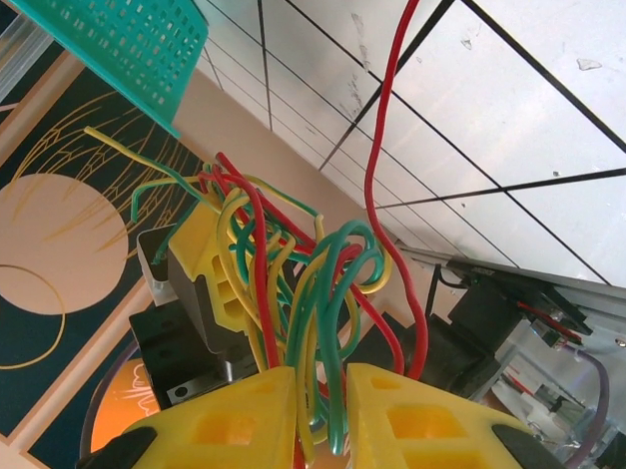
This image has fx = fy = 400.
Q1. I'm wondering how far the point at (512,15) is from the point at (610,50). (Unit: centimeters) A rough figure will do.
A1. 3cm

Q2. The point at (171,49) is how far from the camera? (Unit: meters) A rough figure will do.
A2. 0.35m

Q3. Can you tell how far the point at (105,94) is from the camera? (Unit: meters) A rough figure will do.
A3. 0.70m

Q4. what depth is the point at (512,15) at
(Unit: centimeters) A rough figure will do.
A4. 14cm

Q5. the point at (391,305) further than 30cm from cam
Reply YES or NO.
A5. YES

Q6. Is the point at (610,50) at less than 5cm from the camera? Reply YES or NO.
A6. NO

